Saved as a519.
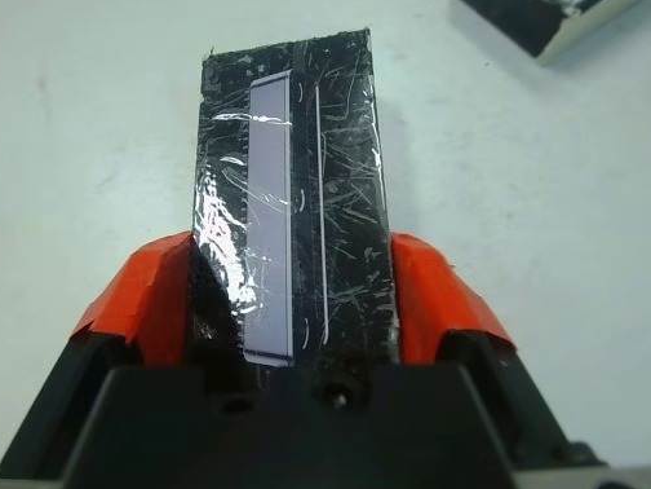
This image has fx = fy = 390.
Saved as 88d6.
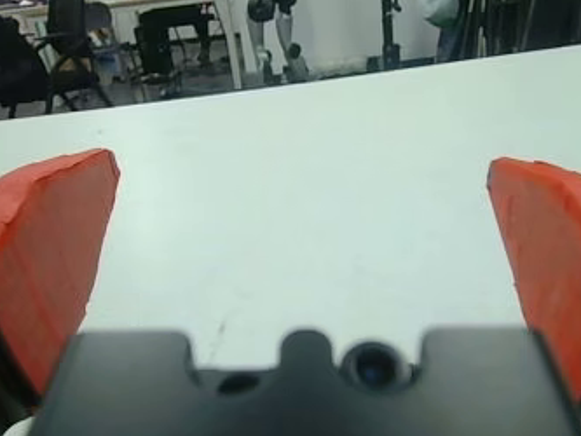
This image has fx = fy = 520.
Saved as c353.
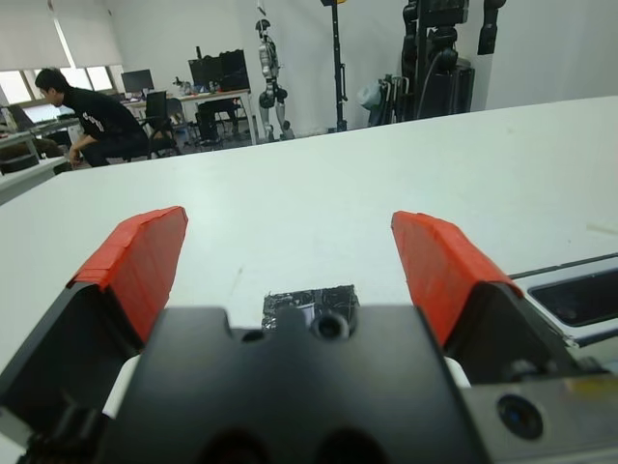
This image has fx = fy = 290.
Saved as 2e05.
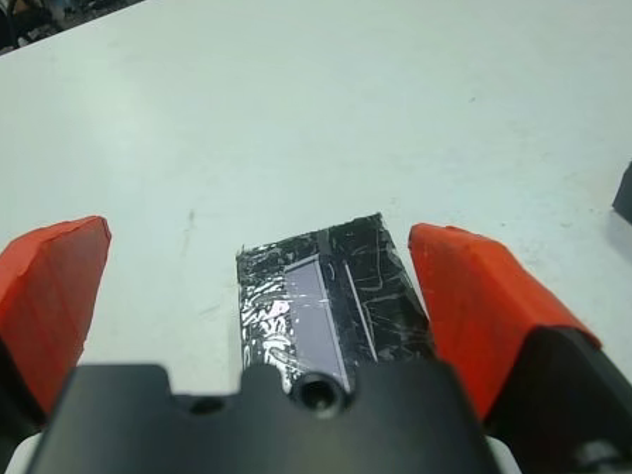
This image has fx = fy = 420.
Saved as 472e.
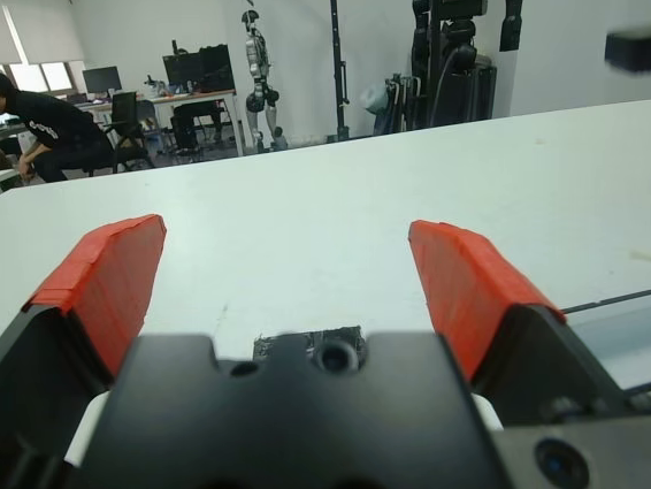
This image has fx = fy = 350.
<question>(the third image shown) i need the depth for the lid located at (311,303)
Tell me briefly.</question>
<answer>It's 16.6 cm away.</answer>
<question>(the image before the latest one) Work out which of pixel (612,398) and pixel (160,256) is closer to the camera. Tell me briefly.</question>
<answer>That would be pixel (612,398).</answer>
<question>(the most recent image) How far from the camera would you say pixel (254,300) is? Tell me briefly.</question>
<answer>I'd estimate 24.2 cm.</answer>
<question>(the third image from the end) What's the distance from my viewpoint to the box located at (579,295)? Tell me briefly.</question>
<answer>Maybe 14.7 cm.</answer>
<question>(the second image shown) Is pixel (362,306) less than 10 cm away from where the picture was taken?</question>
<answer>no</answer>
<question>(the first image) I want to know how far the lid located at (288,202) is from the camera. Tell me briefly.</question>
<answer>The lid located at (288,202) sits about 11.5 cm away.</answer>
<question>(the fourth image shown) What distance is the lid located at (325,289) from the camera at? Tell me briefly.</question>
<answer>It's roughly 13.4 cm from the lens.</answer>
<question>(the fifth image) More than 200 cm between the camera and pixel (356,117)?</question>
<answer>yes</answer>
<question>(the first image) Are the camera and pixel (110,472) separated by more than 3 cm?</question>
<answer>yes</answer>
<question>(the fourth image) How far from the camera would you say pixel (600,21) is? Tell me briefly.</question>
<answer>26.6 cm from the camera.</answer>
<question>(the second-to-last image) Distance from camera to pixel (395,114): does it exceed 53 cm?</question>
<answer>no</answer>
